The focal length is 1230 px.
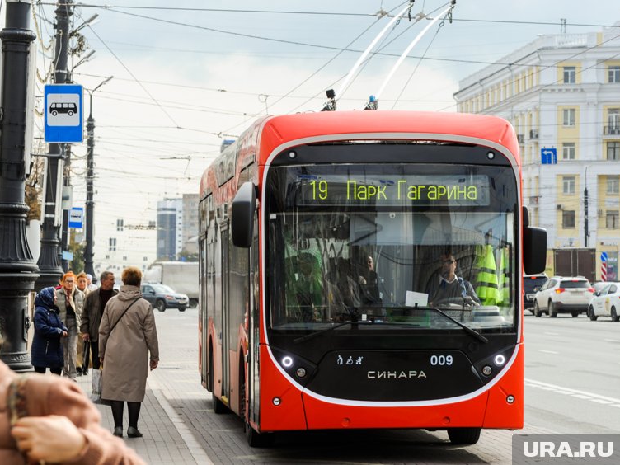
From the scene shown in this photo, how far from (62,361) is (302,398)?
6741 millimetres

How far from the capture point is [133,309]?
1112 cm

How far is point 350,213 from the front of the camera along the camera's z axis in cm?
975

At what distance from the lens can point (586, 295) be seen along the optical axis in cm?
4802

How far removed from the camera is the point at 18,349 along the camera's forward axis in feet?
41.1

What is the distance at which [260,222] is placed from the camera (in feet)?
32.1

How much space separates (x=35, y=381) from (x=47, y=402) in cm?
7

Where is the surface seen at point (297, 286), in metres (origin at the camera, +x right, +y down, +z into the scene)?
(-0.10, 0.43, 9.70)

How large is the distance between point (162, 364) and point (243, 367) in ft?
42.5

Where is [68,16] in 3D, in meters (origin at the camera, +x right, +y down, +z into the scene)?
(-5.37, -4.80, 27.21)

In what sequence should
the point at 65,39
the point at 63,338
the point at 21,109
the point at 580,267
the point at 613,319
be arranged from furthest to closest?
the point at 580,267, the point at 613,319, the point at 65,39, the point at 63,338, the point at 21,109

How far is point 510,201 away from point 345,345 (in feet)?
5.93

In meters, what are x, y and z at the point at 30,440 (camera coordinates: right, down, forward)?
(-0.61, 0.46, 2.69)

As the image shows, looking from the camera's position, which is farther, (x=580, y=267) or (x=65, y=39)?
(x=580, y=267)

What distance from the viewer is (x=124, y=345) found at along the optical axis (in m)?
11.0

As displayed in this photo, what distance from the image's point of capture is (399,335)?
9.70 m

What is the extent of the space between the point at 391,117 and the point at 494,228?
4.13 ft

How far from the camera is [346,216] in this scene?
975 centimetres

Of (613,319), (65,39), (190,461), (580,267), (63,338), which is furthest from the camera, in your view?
(580,267)

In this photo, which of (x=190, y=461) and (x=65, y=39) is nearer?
(x=190, y=461)

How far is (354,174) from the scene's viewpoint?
987cm

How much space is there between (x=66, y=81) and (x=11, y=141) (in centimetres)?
1430

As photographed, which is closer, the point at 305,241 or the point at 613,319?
the point at 305,241
